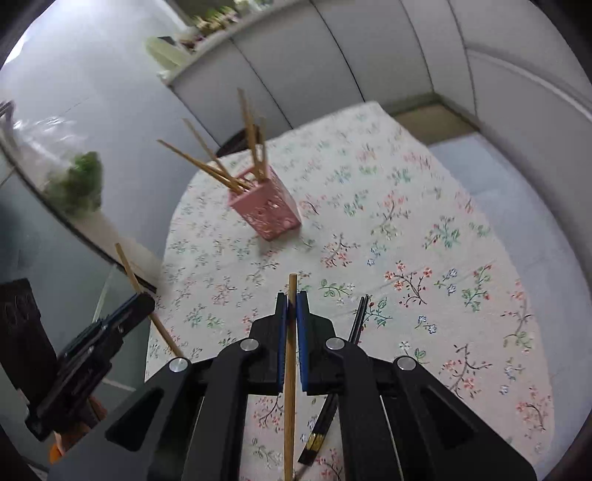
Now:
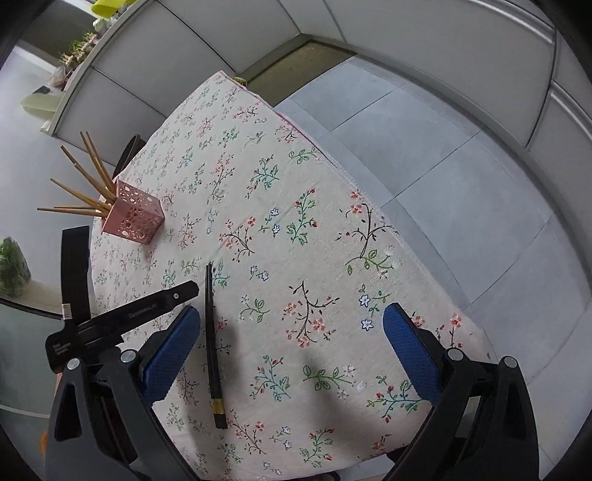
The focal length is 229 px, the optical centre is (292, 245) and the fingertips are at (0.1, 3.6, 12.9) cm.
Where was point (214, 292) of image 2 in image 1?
[364, 327]
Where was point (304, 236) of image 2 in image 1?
[477, 304]
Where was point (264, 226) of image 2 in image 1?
[440, 283]
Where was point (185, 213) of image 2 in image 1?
[337, 231]
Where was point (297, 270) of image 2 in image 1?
[466, 333]
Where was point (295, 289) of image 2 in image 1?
[459, 349]
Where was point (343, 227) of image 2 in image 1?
[507, 307]
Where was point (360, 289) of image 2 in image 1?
[508, 360]
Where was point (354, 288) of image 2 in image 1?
[505, 358]
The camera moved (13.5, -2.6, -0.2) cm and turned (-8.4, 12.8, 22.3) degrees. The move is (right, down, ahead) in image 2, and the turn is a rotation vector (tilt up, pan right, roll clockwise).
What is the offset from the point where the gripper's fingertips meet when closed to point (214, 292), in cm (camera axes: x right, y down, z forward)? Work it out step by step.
Match in image 1: (364, 327)
Lens distortion: too large to triangulate
Estimated depth ≈ 24.5 cm
Right of the camera ≈ -8.8 cm
Down from the camera ≈ 5.4 cm
From the fingertips = (right, down, depth) - fingertips = (-8.8, 5.4, 24.5) - (0.1, 3.6, 12.9) = (-8.9, 1.8, 11.6) cm
Between the fingers? no
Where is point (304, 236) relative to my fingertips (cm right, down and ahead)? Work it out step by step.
Match in image 1: (477, 304)
Lens distortion: too large to triangulate
Estimated depth ≈ 20.6 cm
Right of the camera = (x - centre x) * depth / focal length = (304 - 292) * 20.6 / 229 = 1.1 cm
Down from the camera = (y - centre y) * depth / focal length = (236 - 245) * 20.6 / 229 = -0.8 cm
From the fingertips = (right, down, depth) - fingertips = (1.1, -0.8, 20.6) - (0.1, 3.6, 12.9) = (1.0, -4.4, 7.7) cm
Between the fingers? no
